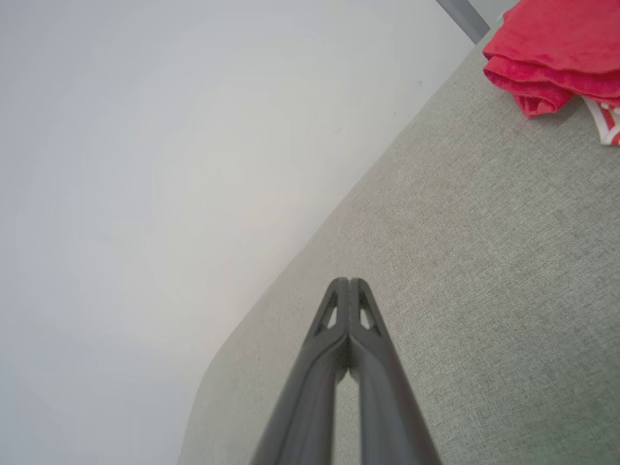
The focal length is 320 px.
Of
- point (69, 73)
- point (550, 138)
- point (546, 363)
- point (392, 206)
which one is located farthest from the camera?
point (69, 73)

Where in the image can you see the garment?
[617,59]

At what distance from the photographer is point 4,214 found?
526 millimetres

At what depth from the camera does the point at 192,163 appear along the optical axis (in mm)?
522

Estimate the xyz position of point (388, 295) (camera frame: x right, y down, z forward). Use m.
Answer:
(0.063, 0.050, 0.251)

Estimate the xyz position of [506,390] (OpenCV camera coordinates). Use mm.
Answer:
(98, 79, 149)

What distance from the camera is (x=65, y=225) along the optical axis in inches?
21.55

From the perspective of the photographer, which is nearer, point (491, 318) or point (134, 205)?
point (491, 318)

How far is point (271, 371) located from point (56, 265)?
446mm

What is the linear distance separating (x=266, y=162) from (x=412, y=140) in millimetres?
267

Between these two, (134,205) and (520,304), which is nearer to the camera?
(520,304)

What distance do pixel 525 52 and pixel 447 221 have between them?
0.392ft

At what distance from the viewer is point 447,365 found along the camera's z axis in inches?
7.14

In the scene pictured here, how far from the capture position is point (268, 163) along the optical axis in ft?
1.76

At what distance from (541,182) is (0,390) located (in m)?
0.94

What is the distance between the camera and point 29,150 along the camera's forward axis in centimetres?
48.6

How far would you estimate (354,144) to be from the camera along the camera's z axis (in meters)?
0.53

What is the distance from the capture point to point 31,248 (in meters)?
0.56
